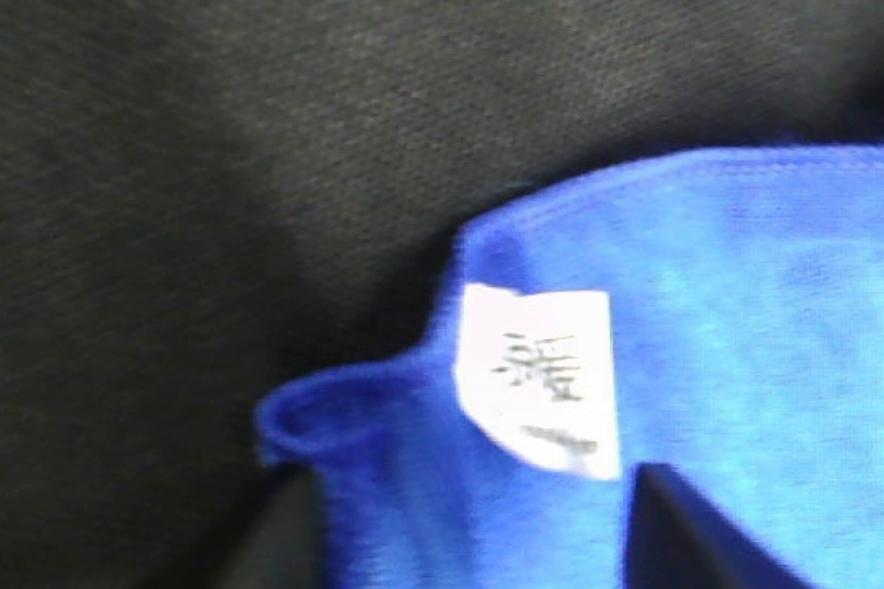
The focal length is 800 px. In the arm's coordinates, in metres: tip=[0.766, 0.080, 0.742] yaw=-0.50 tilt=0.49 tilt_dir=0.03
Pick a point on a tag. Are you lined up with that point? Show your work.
Tag: pixel (542, 380)
Where the gripper would land: (469, 522)
Error right in the picture: about 0.013 m
Error up in the picture: about 0.020 m
Picture right, in the arm's axes = (cos(yaw), sin(yaw)) = (cos(-0.50), sin(-0.50)) = (0.878, -0.479)
Picture up, in the arm's axes = (-sin(yaw), cos(yaw)) = (0.479, 0.878)
Move = error right * picture right + error up * picture up = 0.013 * (0.878, -0.479) + 0.020 * (0.479, 0.878) = (0.021, 0.011) m
Target = tip + move = (0.766, 0.080) + (0.021, 0.011) = (0.787, 0.091) m
Length of the move = sqrt(0.021^2 + 0.011^2) = 0.024 m
Lined up (within 0.02 m)? 0.024 >= 0.02, so no
